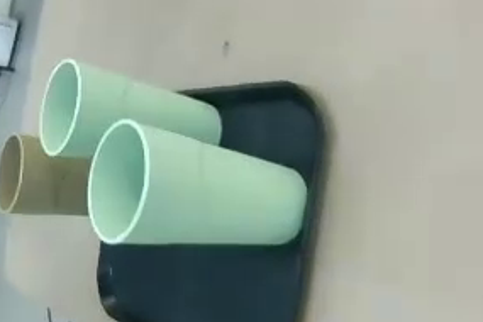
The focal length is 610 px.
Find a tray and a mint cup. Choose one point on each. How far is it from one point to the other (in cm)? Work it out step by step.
Tray: at (226, 299), depth ≈ 56.4 cm
Mint cup: at (195, 194), depth ≈ 41.2 cm
Gap in the image plane ≈ 9.2 cm
Depth gap = 56.4 - 41.2 = 15.2 cm
Total distance = sqrt(gap in the image plane^2 + depth gap^2) = sqrt(9.2^2 + 15.2^2) = 17.8 cm
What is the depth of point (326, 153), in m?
0.48
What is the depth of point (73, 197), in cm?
63.9
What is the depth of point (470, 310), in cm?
36.5
